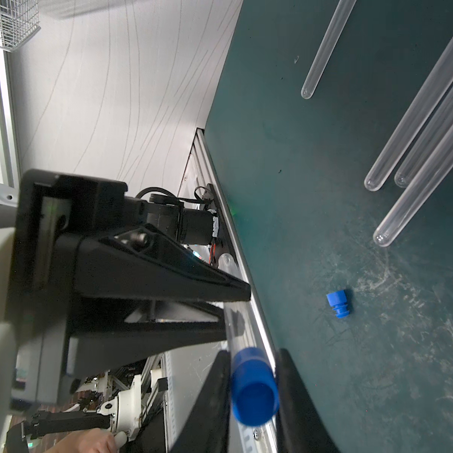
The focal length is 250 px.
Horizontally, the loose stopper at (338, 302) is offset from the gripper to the right.
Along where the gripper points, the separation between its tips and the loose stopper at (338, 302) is 10 cm.
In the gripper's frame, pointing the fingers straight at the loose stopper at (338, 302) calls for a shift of 7 cm to the right and 7 cm down.
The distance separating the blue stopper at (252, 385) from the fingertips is 2 cm.
